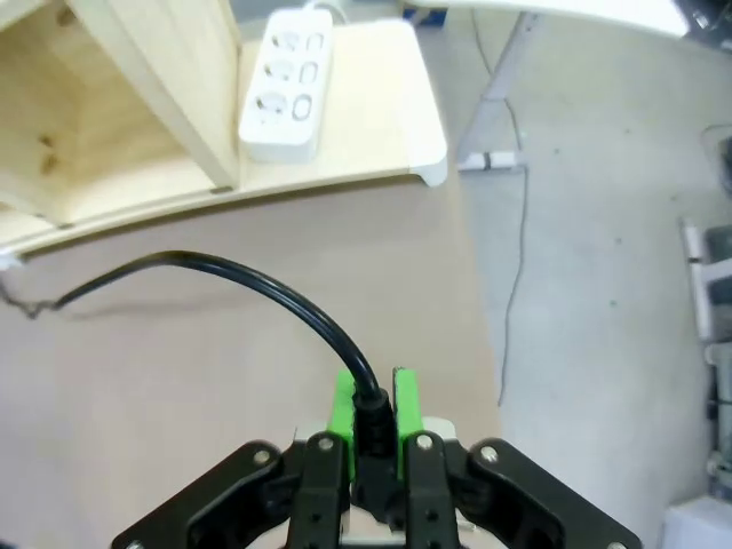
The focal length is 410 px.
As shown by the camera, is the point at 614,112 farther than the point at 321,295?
Yes

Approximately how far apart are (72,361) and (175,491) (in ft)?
0.640

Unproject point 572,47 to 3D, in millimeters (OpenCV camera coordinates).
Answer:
(928, -1066, 1503)

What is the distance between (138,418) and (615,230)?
157.6 centimetres

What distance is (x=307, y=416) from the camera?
1.308 feet

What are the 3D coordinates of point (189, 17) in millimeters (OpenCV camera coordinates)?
(-134, -201, 249)

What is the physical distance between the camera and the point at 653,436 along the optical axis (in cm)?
124.1

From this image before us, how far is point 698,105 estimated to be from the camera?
1.487 metres

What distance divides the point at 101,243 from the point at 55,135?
0.144 metres

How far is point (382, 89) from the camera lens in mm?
402

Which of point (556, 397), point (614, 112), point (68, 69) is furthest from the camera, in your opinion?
point (614, 112)

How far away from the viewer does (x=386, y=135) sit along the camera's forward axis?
0.391 m

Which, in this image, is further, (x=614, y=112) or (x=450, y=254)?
(x=614, y=112)

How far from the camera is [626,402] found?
4.159 ft

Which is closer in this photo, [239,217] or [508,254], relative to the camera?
[239,217]

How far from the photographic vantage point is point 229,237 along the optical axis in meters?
0.429

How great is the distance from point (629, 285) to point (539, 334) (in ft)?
1.414

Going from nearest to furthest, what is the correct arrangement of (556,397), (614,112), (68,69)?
(68,69) → (556,397) → (614,112)

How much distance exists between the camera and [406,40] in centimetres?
41.5

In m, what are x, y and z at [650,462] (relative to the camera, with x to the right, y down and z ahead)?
(1.083, 0.684, 1.222)

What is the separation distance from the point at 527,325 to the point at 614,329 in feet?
1.168

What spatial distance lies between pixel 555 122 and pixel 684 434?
1.355 meters

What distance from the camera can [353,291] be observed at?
1.379 ft
